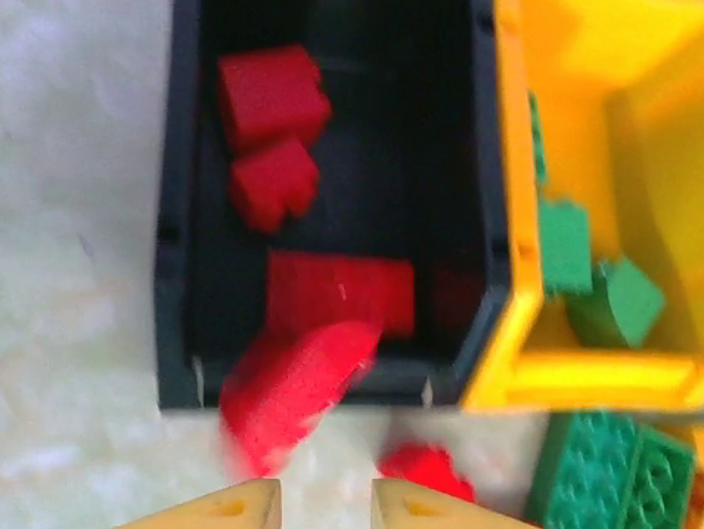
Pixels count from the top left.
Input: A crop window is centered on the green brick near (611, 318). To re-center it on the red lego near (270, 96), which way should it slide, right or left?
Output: left
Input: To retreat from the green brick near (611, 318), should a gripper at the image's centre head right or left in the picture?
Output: left
